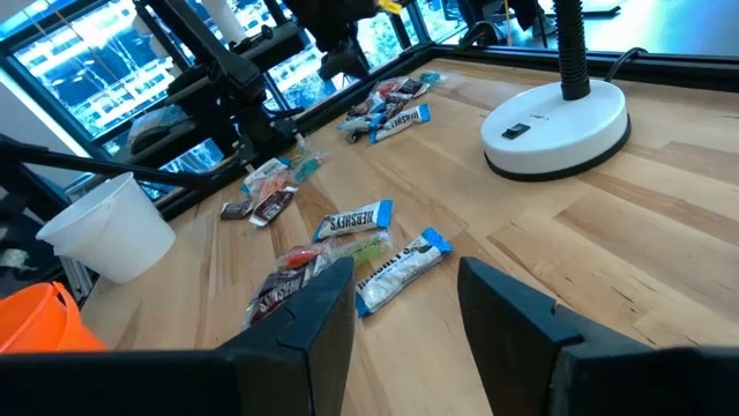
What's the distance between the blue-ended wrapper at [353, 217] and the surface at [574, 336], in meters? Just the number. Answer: 0.331
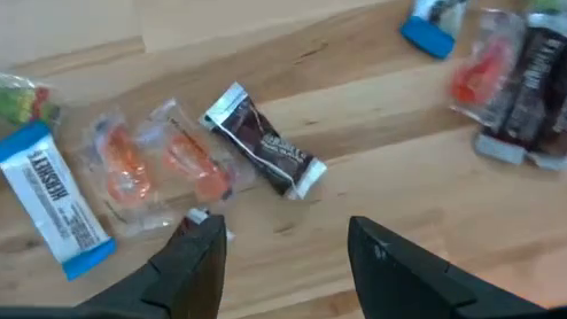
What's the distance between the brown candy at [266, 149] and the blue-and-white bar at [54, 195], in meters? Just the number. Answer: 0.127
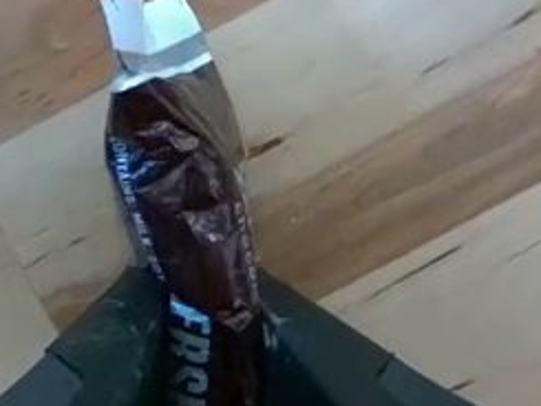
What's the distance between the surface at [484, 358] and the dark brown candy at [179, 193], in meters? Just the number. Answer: 0.061
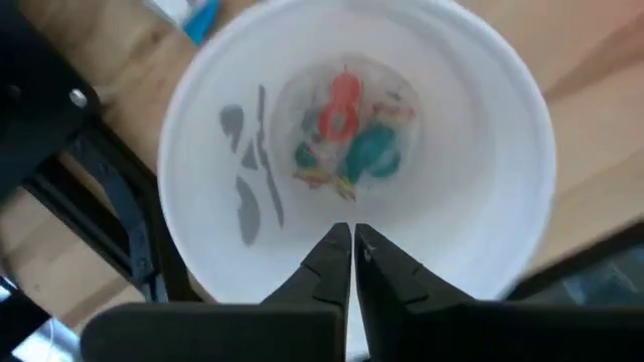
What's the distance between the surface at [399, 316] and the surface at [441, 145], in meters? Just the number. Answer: 0.165
